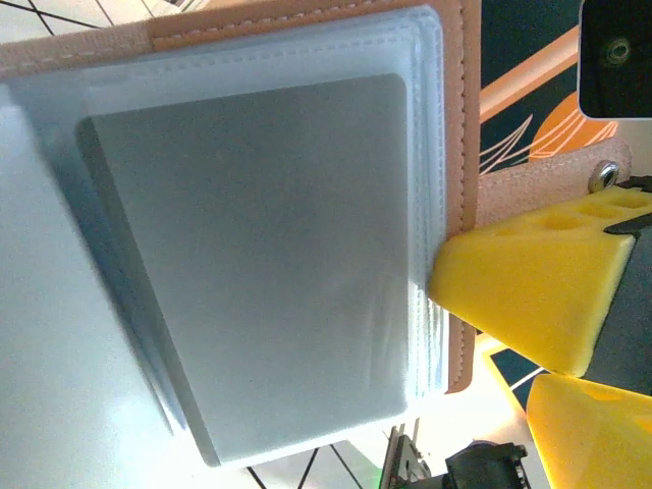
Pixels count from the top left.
- Quick one: depth of the spot at (508, 330) (meters)? Leave out the unit.
= 0.088
- The spot at (240, 54) further away than the spot at (615, 166)?
= Nope
- Looking at this photo, what's the depth of the spot at (47, 97) (meters)? Leave out the unit.
= 0.065
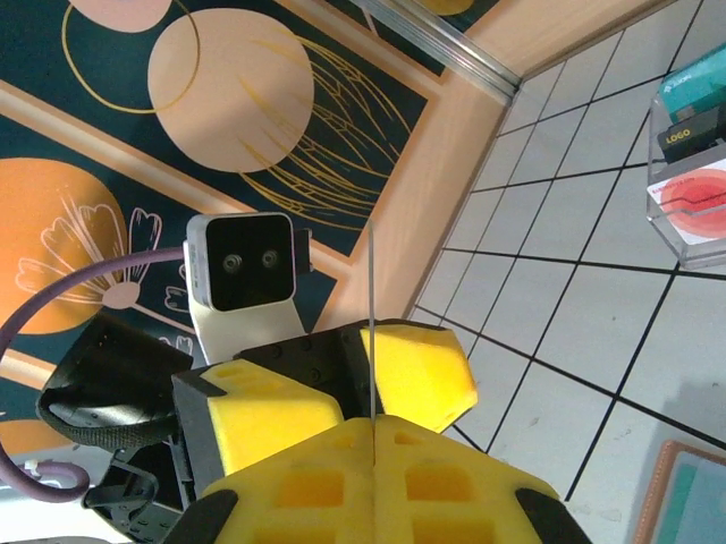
- Quick one: depth of the spot at (711, 139) (meters)? Leave out the unit.
= 0.282
- The spot at (320, 416) further away than the spot at (472, 362)?
= Nope
- Looking at this photo, what's the depth of the spot at (197, 189) (meters)? Leave out the unit.
= 0.700
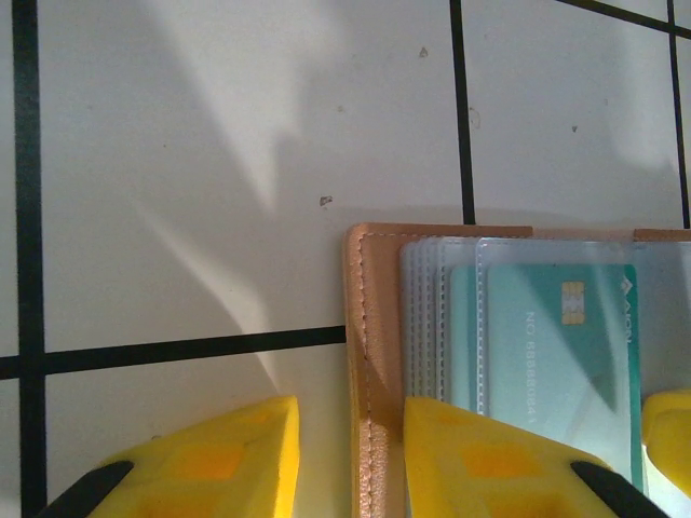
- Quick one: depth of the spot at (355, 193) (meters)? Leave out the unit.
= 0.103
- The spot at (596, 344) further away than the spot at (448, 501)?
= Yep
- Looking at this photo, what's the depth of the spot at (549, 414) (meters)? Leave out the unit.
= 0.104
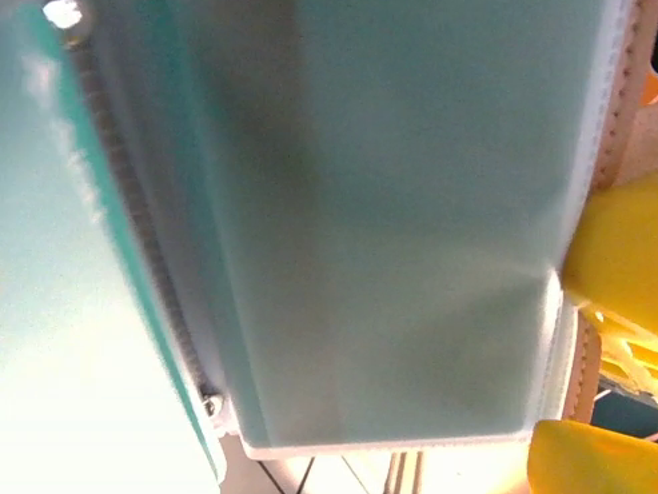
- Quick one: depth of the spot at (473, 338) (meters)? Leave out the unit.
= 0.093
- Looking at this photo, what's the depth of the spot at (403, 214) (meters)? Leave out the unit.
= 0.080
